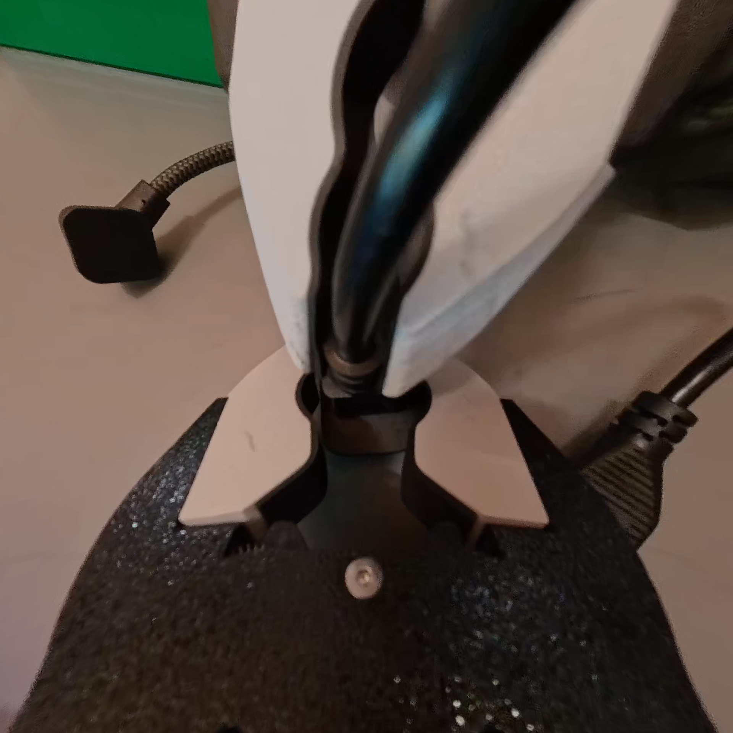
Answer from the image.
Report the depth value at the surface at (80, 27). Its depth is about 19.6 cm.
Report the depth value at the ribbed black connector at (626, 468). Its depth is about 10.3 cm.
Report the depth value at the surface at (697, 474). Its depth is about 13.1 cm.
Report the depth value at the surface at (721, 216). Its depth is about 16.6 cm.
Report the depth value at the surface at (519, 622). Its depth is about 4.4 cm.
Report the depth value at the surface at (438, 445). Its depth is about 7.7 cm.
